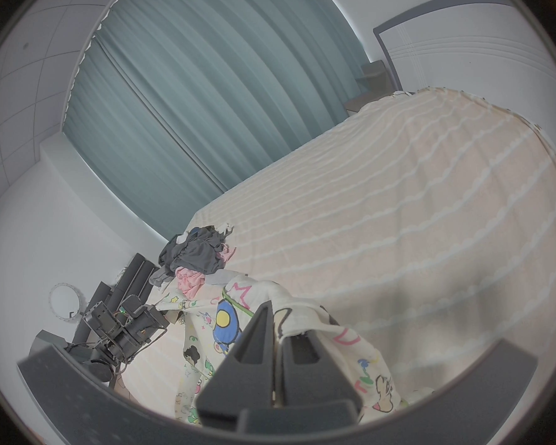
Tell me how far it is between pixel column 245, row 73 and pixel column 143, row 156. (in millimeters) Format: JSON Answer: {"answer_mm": 1397}
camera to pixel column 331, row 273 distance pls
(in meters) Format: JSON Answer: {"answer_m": 0.336}
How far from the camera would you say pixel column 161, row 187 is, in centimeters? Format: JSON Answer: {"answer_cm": 166.8}
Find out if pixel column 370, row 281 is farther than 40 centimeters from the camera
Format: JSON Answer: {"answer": false}
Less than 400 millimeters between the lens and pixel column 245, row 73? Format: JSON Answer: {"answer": false}
